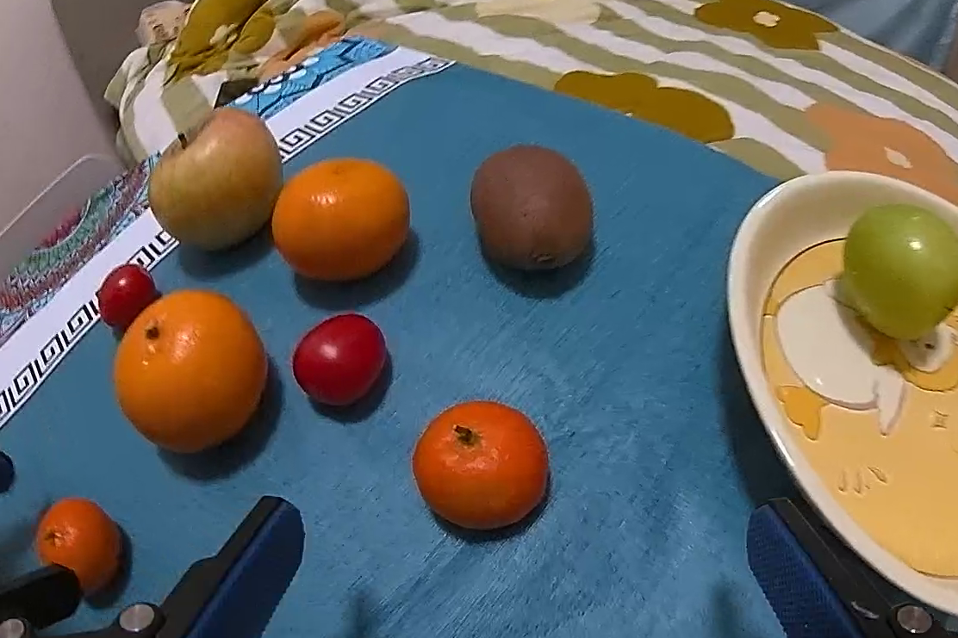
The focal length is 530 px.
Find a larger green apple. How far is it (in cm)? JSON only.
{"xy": [905, 274], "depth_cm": 15.5}
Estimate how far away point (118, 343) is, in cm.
20.9
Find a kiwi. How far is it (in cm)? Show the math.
Pixel: (531, 203)
Edges: (474, 217), (590, 198)
Apparent size = √((590 - 474)² + (217 - 198)²) = 118 px
Real size ≈ 4.6 cm
Distance = focal length × real size / apparent size = 530 × 4.6 / 118 = 20.7 cm
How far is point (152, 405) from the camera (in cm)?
14.2
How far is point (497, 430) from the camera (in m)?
0.145
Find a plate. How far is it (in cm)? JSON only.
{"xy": [930, 487], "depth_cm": 14.7}
